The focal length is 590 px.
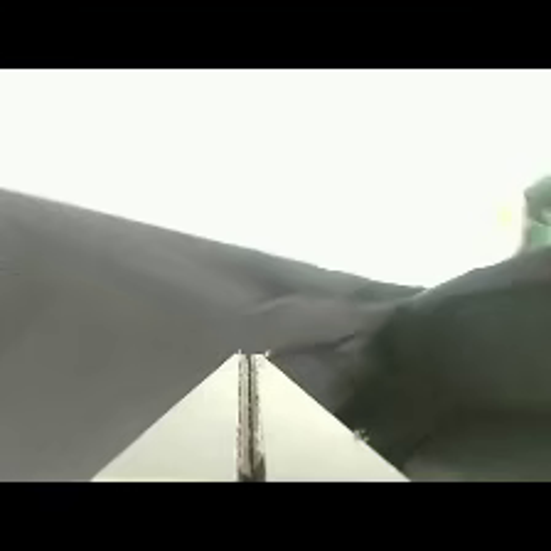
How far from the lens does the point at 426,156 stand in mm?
461

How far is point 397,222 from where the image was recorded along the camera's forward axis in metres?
0.45

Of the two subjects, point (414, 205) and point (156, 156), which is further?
point (414, 205)

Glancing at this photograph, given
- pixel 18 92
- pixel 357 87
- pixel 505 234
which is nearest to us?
pixel 18 92

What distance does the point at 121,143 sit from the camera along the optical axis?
0.29m

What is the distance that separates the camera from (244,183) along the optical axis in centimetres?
34.8

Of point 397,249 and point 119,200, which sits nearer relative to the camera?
point 119,200

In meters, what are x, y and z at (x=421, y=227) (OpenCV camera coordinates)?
(0.132, -0.046, 0.474)

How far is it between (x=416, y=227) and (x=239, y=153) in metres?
0.19

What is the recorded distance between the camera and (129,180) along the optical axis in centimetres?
29.9

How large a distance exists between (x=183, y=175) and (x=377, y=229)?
0.579 ft

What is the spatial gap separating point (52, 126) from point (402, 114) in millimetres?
262

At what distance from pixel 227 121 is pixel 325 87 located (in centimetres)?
8.3

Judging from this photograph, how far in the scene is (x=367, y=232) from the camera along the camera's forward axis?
43.1cm

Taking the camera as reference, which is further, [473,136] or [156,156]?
[473,136]

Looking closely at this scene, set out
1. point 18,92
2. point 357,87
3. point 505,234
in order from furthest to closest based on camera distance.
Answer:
point 505,234
point 357,87
point 18,92

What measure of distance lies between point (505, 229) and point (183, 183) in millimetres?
366

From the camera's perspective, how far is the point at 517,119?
538mm

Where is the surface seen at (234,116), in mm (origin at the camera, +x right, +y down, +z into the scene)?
(-12, -95, 333)

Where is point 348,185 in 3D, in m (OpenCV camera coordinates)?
(0.063, -0.069, 0.407)

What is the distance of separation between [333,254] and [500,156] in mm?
225

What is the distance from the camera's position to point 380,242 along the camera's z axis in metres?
0.44

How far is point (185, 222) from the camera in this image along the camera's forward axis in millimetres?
327
